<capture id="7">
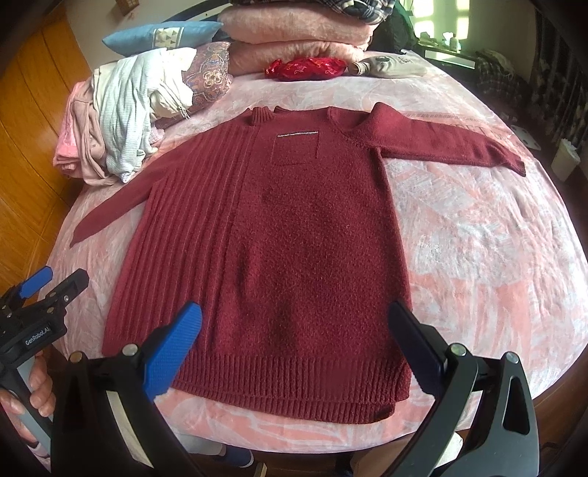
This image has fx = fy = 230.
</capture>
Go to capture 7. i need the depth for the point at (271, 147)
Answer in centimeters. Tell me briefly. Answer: Roughly 41.8 cm.
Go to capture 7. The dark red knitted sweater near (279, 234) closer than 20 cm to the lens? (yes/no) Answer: no
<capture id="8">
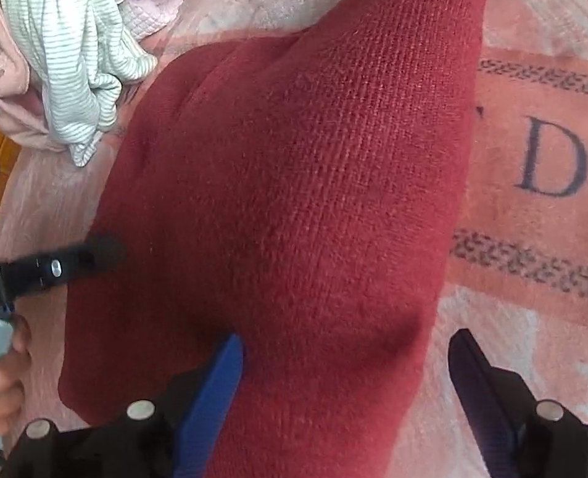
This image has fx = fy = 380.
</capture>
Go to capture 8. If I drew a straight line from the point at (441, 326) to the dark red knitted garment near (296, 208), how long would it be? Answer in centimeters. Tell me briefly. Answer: About 8.8 cm, straight-line.
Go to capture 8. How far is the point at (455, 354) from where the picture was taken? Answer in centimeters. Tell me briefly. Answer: Estimated at 10.0 cm.
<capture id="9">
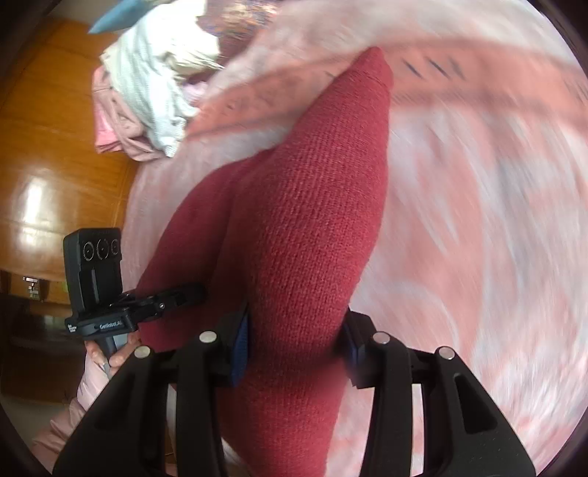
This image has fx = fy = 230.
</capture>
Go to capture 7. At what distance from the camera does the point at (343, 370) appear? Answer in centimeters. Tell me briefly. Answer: Looks like 21.0 cm.
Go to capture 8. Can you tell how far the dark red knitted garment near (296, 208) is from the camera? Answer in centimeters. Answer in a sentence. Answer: I'd say 12.1 cm.
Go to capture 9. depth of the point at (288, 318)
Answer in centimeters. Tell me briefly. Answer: Estimated at 9.7 cm.
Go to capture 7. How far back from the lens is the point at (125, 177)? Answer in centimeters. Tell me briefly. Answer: Somewhere near 51.2 cm.
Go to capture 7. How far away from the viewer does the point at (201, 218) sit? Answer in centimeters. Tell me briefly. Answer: Maybe 35.9 cm.
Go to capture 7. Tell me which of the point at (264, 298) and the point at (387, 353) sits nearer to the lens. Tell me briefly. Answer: The point at (387, 353), by the look of it.
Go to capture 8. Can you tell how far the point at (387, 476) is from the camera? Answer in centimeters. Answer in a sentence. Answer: The depth is 15.0 cm.
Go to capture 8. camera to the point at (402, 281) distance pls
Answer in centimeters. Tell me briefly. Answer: 11.9 cm or so.
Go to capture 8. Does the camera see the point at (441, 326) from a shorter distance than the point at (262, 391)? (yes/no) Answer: no
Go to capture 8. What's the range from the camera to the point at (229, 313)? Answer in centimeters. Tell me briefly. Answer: Depth: 13.3 cm.
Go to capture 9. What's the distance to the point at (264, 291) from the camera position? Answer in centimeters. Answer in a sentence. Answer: The point at (264, 291) sits about 10.2 cm away.
